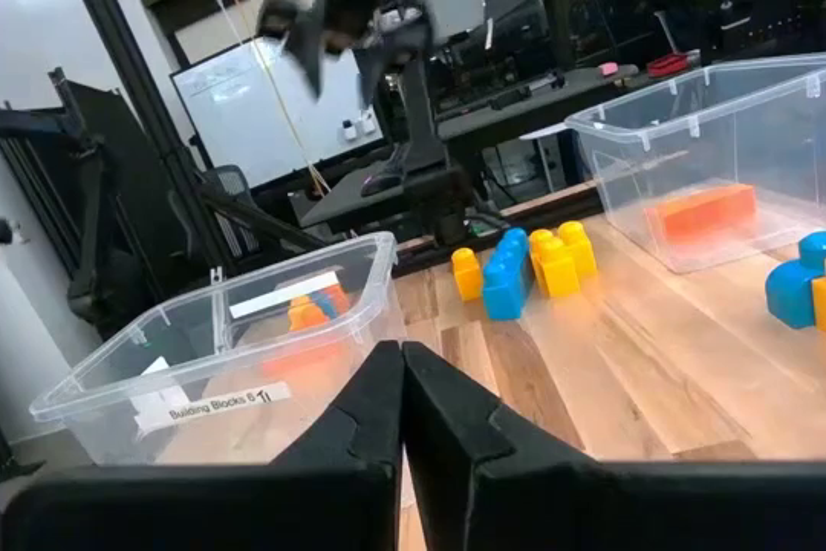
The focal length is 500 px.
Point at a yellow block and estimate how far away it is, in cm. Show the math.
Location: (557, 265)
Edge pixels: (550, 241), (566, 295)
Apparent size = √((566 - 550)² + (295 - 241)²) = 56 px
Real size ≈ 6.1 cm
Distance = focal length · real size / apparent size = 500 · 6.1 / 56 = 54.5 cm
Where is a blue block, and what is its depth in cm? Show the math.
Location: (788, 280)
Edge pixels: (786, 324), (798, 260)
Apparent size = √((798 - 786)² + (324 - 260)²) = 65 px
Real size ≈ 4.7 cm
Distance = focal length · real size / apparent size = 500 · 4.7 / 65 = 36.2 cm
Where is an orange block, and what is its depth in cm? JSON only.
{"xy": [718, 208], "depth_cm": 45.0}
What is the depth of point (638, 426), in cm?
32.6
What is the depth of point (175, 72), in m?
3.579
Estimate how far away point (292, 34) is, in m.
0.505
